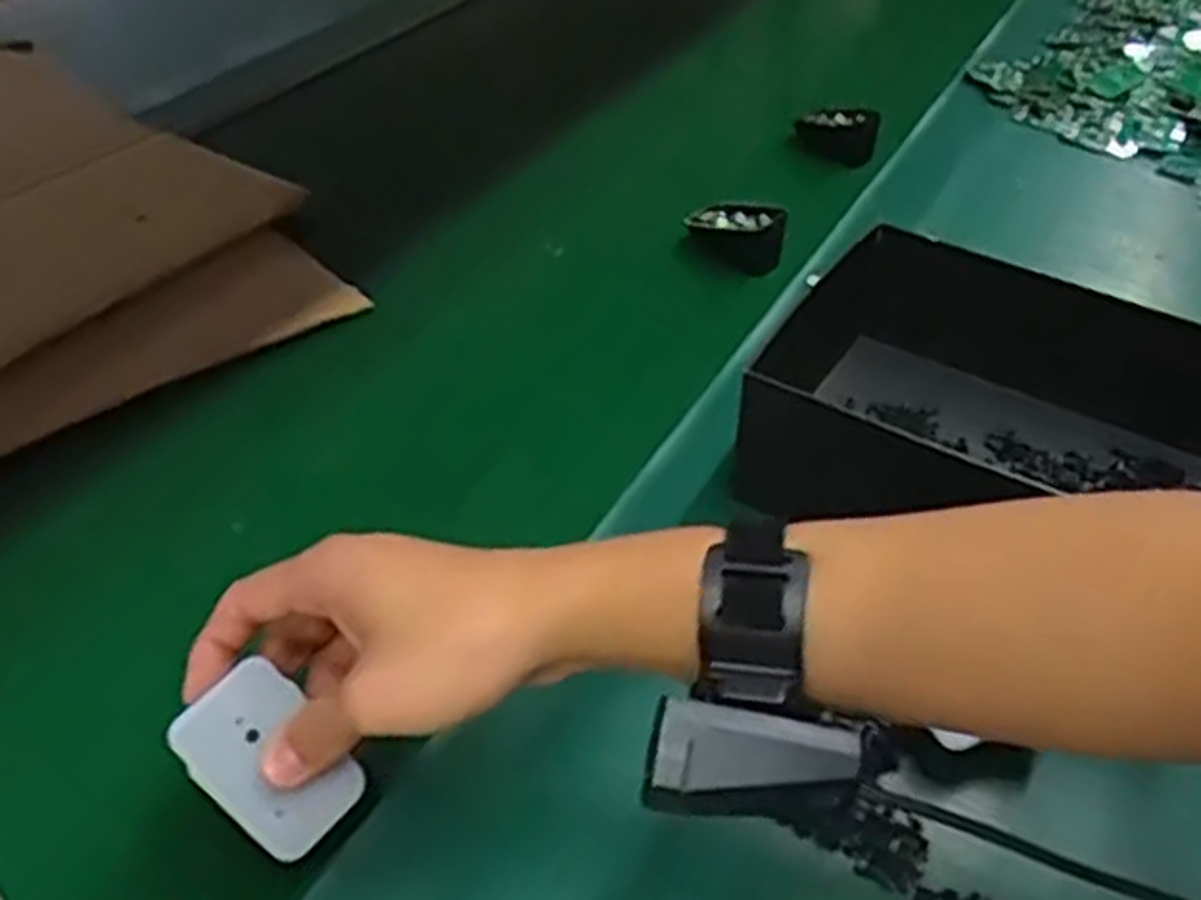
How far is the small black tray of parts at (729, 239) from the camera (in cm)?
81.8
